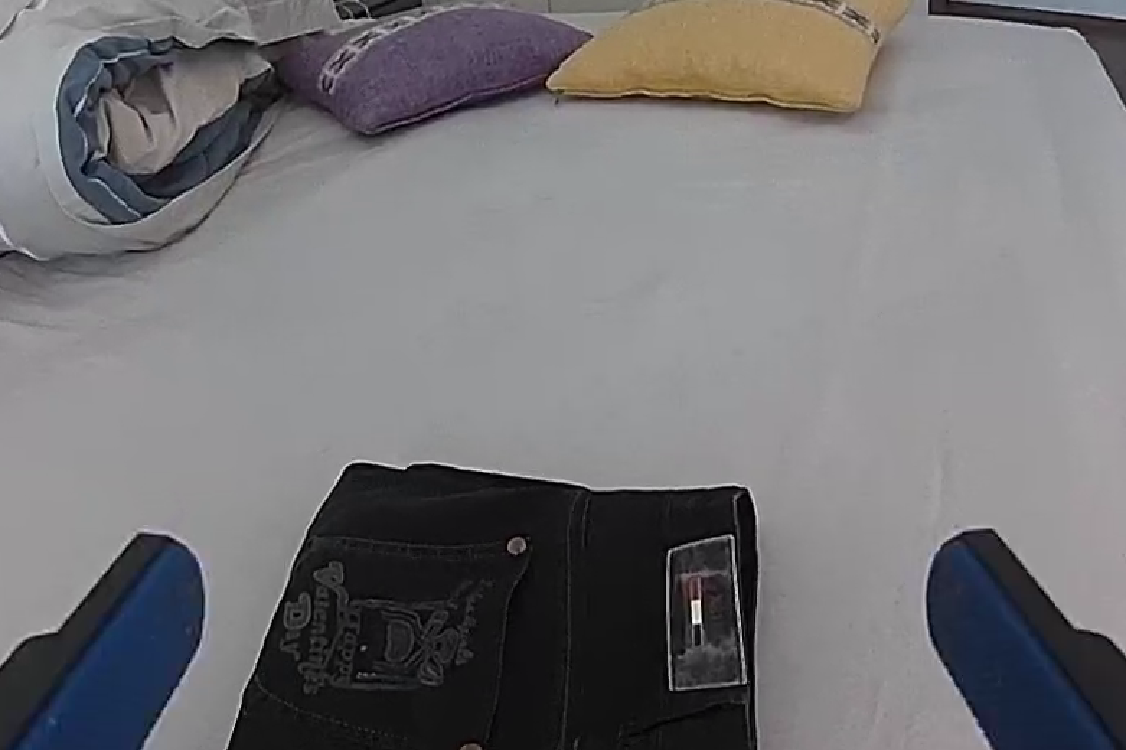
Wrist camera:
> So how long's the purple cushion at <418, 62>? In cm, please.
42.6
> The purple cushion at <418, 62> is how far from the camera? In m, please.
1.224
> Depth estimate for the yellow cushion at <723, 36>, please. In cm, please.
111.0
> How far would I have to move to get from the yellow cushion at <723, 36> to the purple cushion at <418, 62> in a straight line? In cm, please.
42.9
